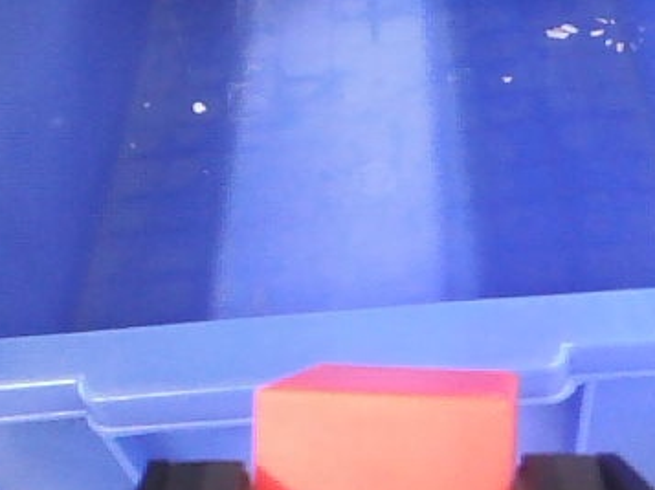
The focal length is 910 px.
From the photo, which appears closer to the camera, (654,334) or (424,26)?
(654,334)

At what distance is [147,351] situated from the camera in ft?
0.78

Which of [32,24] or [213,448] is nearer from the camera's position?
[213,448]

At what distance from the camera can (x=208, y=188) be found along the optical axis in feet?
1.73

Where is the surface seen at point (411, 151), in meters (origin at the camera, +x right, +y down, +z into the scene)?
(0.049, -0.054, 0.526)

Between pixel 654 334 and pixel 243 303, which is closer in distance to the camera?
pixel 654 334

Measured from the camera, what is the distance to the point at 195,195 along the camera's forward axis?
1.722 feet

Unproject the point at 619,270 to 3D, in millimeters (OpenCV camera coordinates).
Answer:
(144, 13, 442)

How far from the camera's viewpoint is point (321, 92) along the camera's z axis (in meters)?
0.57

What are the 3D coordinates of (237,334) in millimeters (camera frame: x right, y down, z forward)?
(-23, 23, 237)

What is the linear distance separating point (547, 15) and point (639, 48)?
0.07 meters

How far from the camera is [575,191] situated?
19.02 inches

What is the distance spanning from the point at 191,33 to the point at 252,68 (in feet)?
0.21

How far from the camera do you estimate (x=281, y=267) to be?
1.572 feet

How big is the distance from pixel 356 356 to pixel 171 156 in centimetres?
34.9

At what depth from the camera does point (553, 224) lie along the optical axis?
46.9 cm

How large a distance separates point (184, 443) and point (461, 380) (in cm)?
16.3

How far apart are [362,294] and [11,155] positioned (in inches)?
6.95

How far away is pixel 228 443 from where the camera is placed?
266mm

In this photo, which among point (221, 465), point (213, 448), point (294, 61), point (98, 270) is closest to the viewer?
point (221, 465)

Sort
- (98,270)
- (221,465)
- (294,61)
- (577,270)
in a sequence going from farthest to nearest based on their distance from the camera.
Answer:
(294,61), (98,270), (577,270), (221,465)

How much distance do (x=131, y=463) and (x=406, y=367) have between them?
0.16 meters

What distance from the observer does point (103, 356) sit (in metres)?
0.24
